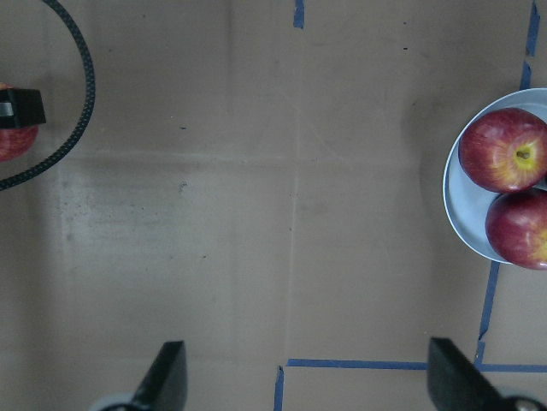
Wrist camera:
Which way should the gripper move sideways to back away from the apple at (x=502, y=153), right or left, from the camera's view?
Left.

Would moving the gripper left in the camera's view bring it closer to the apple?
No.

